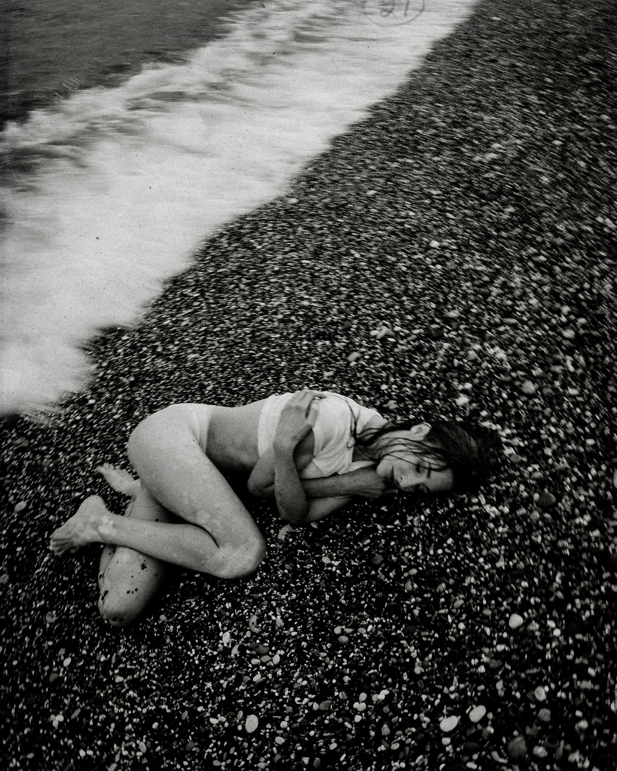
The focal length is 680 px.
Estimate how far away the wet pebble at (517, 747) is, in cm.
141.8
